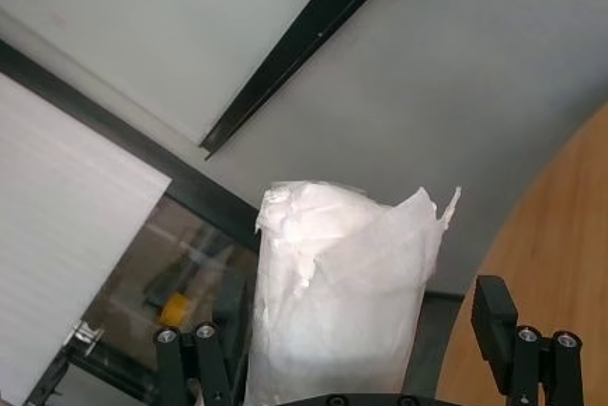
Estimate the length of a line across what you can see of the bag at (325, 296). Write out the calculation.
Real size ≈ 4.3 cm
Edge pixels: (254, 291), (421, 303)
Apparent size = sqrt((421 - 254)^2 + (303 - 291)^2) = 167 px
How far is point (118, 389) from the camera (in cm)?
338.2
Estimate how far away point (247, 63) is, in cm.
115.3
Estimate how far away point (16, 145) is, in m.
2.087
